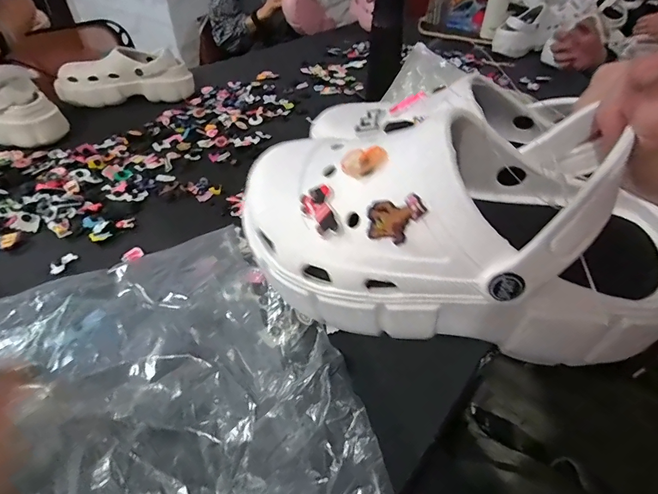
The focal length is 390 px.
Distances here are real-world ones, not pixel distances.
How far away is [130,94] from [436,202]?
2.922 feet

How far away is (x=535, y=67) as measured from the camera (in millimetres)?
1134

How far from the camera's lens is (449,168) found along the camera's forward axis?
0.590ft

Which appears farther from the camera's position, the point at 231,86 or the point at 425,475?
the point at 231,86

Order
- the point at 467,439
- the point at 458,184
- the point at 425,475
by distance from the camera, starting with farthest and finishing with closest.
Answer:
the point at 467,439
the point at 425,475
the point at 458,184

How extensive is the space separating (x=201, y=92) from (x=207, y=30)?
79.2cm

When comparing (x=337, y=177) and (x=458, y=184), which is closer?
(x=458, y=184)

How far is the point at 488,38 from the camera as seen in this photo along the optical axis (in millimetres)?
1321

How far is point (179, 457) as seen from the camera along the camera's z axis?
0.237 m

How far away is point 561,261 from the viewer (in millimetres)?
172

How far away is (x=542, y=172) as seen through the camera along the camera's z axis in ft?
0.706

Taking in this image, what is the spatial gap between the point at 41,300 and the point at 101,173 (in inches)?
16.44

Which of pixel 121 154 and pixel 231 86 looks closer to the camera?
pixel 121 154

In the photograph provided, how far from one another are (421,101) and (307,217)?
0.142 m

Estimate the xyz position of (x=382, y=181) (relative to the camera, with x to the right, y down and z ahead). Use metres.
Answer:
(0.028, -0.034, 0.202)

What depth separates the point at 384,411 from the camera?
1.213 ft

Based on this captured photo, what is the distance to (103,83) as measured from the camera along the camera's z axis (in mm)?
826

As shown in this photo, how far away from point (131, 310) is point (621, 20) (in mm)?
2545

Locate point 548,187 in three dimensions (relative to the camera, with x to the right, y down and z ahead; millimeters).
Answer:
(127, -34, 222)

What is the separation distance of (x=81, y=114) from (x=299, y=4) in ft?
2.759

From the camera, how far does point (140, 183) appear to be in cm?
64.3

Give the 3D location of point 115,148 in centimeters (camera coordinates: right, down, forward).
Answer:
(-38.8, -18.1, 72.4)

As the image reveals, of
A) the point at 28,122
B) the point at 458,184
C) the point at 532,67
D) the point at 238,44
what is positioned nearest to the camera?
the point at 458,184
